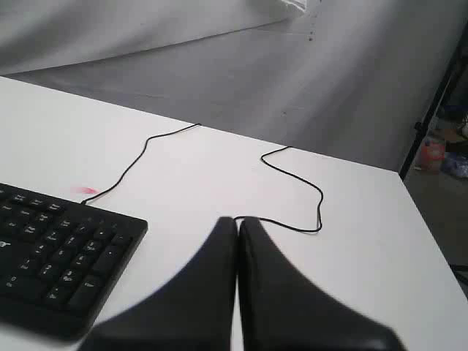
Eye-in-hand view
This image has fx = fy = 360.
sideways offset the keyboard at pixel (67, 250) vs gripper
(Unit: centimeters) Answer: Left: 15.1 cm.
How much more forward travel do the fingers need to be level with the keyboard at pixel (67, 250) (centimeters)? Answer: Around 18.4 cm.
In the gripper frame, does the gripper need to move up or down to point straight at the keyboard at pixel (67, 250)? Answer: Down.
